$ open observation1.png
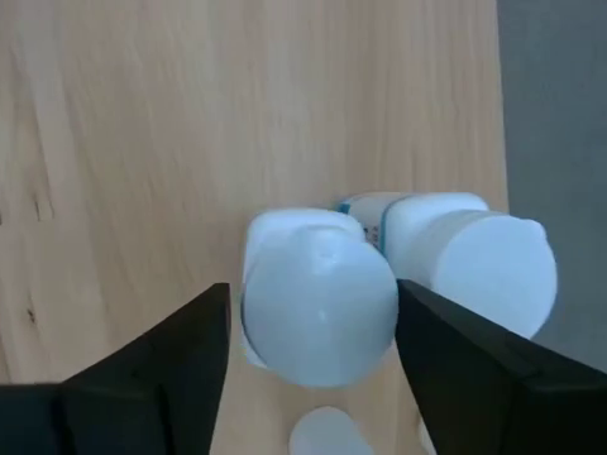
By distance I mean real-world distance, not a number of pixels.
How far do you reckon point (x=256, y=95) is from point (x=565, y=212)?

46.1 inches.

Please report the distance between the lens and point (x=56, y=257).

11.5 inches.

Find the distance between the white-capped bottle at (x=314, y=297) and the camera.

3.8 inches.

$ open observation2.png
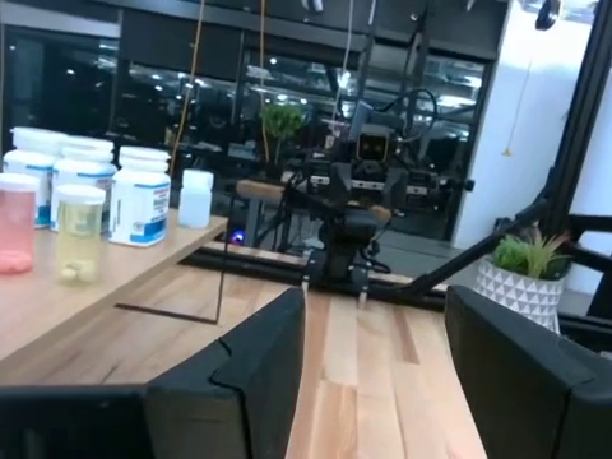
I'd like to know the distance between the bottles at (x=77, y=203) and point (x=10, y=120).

183.6 inches.

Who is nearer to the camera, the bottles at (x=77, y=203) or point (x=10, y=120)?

The bottles at (x=77, y=203).

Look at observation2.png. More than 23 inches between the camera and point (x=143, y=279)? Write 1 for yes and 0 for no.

0

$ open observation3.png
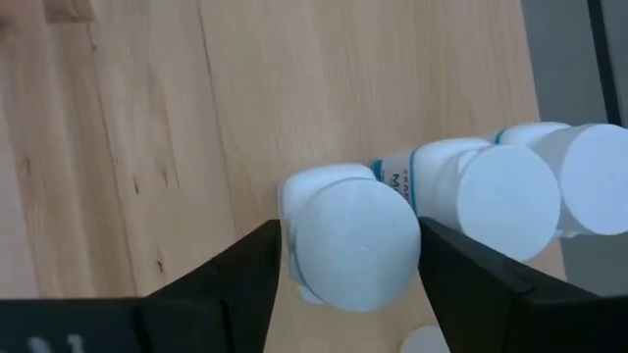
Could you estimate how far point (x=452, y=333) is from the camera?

3.2 inches.

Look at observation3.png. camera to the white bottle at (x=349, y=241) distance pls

3.6 inches.

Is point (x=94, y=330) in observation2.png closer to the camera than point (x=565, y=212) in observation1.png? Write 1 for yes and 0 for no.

1

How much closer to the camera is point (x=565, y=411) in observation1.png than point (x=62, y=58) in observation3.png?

9.2 inches.

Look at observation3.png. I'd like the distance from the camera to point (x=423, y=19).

7.6 inches.

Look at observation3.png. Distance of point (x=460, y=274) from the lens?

3.0 inches.

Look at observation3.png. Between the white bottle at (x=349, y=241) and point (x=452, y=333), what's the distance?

1.4 inches.

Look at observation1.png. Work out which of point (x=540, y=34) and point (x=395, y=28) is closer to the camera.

Point (x=395, y=28).

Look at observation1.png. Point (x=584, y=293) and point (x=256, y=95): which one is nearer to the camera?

Point (x=256, y=95).

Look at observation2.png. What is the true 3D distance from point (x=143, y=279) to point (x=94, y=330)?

9.5 inches.

